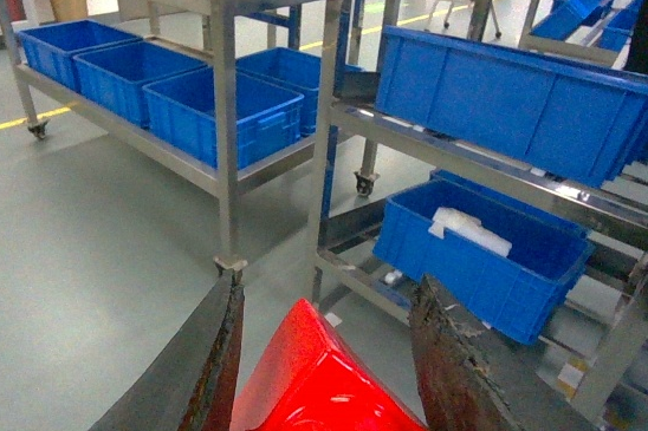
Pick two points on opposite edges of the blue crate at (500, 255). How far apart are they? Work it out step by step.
Actual size: about 43.6 cm
Edge pixels: (399, 194), (565, 294)
Size in pixels = sqrt((565 - 399)^2 + (294 - 194)^2) = 194 px
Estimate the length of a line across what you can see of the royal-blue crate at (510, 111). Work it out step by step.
Actual size: about 17.6 cm
Edge pixels: (502, 153), (522, 52)
Size in pixels = sqrt((522 - 502)^2 + (153 - 52)^2) = 103 px
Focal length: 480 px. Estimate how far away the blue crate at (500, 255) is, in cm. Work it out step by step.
Depth = focal length * actual size / size in pixels = 480 * 43.6 / 194 = 107.9 cm
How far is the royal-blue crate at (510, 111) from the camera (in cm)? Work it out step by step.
Depth = focal length * actual size / size in pixels = 480 * 17.6 / 103 = 82.0 cm
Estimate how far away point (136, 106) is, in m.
1.57
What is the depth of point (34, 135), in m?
2.40
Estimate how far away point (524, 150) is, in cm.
82.6
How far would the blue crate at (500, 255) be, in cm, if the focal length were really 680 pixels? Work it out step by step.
Depth = focal length * actual size / size in pixels = 680 * 43.6 / 194 = 152.8 cm
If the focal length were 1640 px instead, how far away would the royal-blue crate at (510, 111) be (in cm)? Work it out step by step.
Depth = focal length * actual size / size in pixels = 1640 * 17.6 / 103 = 280.2 cm
